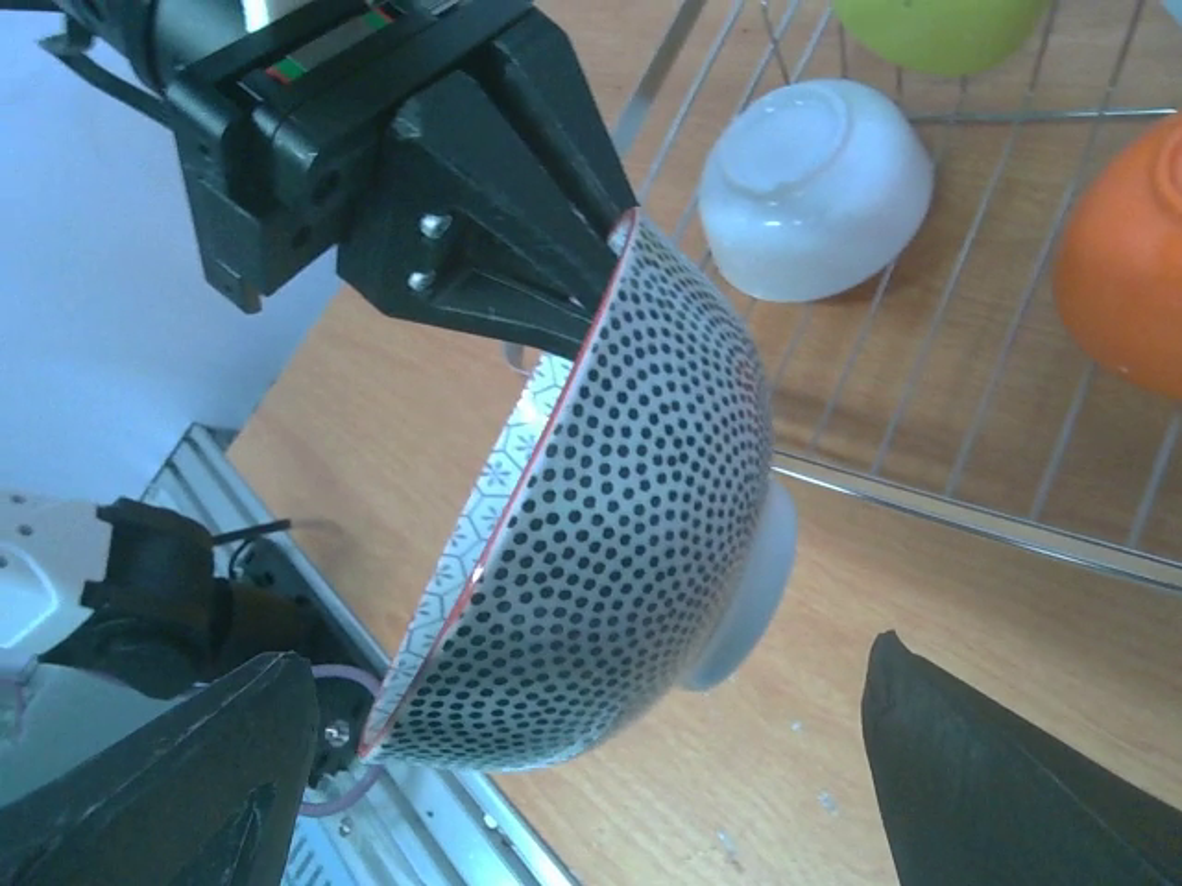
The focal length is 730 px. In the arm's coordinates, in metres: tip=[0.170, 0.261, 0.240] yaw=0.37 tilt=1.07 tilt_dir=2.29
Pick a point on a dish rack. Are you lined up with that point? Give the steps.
Dish rack: pixel (937, 395)
Going straight down, the gripper lands at: (925, 795)
Error right in the image ≈ 0.039 m
Error up in the image ≈ 0.160 m
Image right, in the arm's axes = (cos(yaw), sin(yaw)) = (cos(0.37), sin(0.37)) = (0.932, 0.362)
Image up, in the arm's axes = (-sin(yaw), cos(yaw)) = (-0.362, 0.932)
Move = error right × image right + error up × image up = 0.039 × (0.932, 0.362) + 0.160 × (-0.362, 0.932) = (-0.022, 0.163) m
New position = tip + move = (0.170, 0.261) + (-0.022, 0.163) = (0.148, 0.424) m
Distance to move = √((-0.022)² + 0.163²) = 0.164 m
Lined up (within 0.02 m)? 0.164 ≥ 0.02, so no
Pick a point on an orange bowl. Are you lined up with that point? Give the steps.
Orange bowl: pixel (1118, 266)
Going straight down, the gripper lands at: (925, 795)
Error right in the image ≈ 0.105 m
Error up in the image ≈ 0.152 m
Image right, in the arm's axes = (cos(yaw), sin(yaw)) = (cos(0.37), sin(0.37)) = (0.932, 0.362)
Image up, in the arm's axes = (-sin(yaw), cos(yaw)) = (-0.362, 0.932)
Move = error right × image right + error up × image up = 0.105 × (0.932, 0.362) + 0.152 × (-0.362, 0.932) = (0.043, 0.180) m
New position = tip + move = (0.170, 0.261) + (0.043, 0.180) = (0.213, 0.441) m
Distance to move = √(0.043² + 0.180²) = 0.185 m
Lined up (within 0.02 m)? 0.185 ≥ 0.02, so no
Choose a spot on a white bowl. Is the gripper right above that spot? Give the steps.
White bowl: pixel (819, 179)
Going straight down, the gripper lands at: (925, 795)
Error right in the image ≈ 0.021 m, after correcting for the viewing angle (in raw pixels, the point is left of the landing spot)
Error up in the image ≈ 0.233 m
Image right, in the arm's axes = (cos(yaw), sin(yaw)) = (cos(0.37), sin(0.37)) = (0.932, 0.362)
Image up, in the arm's axes = (-sin(yaw), cos(yaw)) = (-0.362, 0.932)
Move = error right × image right + error up × image up = 0.021 × (0.932, 0.362) + 0.233 × (-0.362, 0.932) = (-0.065, 0.225) m
New position = tip + move = (0.170, 0.261) + (-0.065, 0.225) = (0.105, 0.486) m
Distance to move = √((-0.065)² + 0.225²) = 0.234 m
Lined up (within 0.02 m)? 0.234 ≥ 0.02, so no
